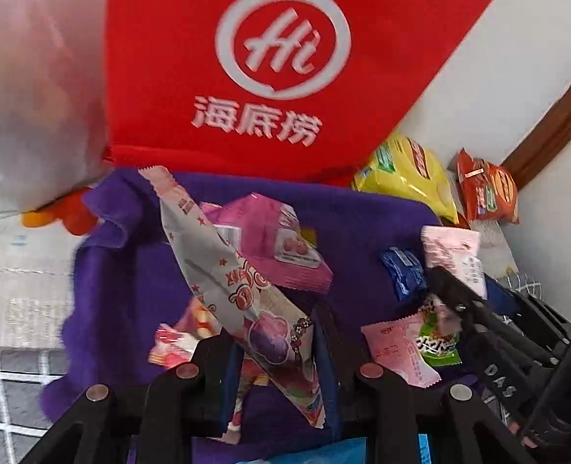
Relative to the camera, the spot at pixel x=289, y=193 sits at a depth of 10.3 in.
From where the picture was taken, the spot at pixel x=420, y=72 is about 7.0 in away.
Measured point to point, the spot at pixel x=503, y=146 and the spot at pixel x=192, y=391 are 25.7 in apart.
The distance from the spot at pixel x=451, y=245 to the spot at pixel x=289, y=193 is 5.6 in.
Seen from the camera, the spot at pixel x=192, y=391 lies at a depth of 2.7 in.
The distance between the lens and the spot at pixel x=503, y=146 is 18.6 in.
